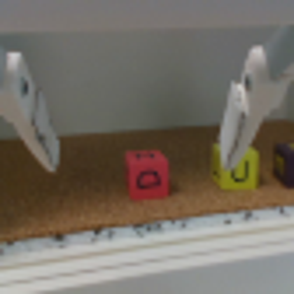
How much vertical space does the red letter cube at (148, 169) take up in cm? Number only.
4.5

